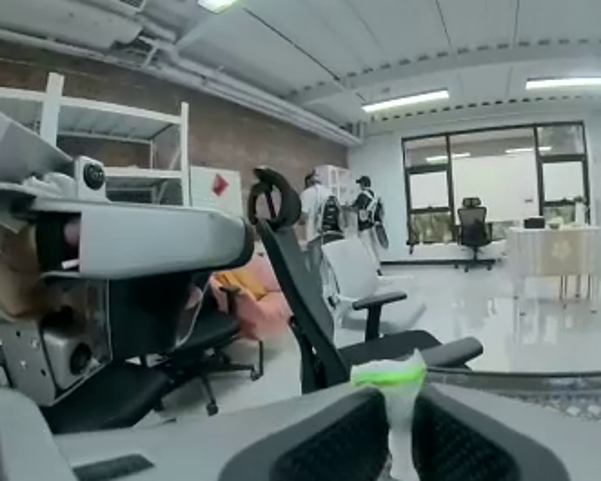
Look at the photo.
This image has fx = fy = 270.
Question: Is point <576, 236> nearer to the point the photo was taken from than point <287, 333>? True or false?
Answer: True

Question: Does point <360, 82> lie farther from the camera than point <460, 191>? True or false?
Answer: False

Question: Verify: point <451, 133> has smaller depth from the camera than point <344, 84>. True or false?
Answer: False

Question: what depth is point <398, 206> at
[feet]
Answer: Estimated at 14.1 feet.

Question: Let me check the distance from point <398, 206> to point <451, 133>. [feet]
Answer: About 4.9 feet apart.

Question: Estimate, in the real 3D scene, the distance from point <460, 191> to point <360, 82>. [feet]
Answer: Somewhere around 7.5 feet.

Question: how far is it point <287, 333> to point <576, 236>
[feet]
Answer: Around 8.2 feet.

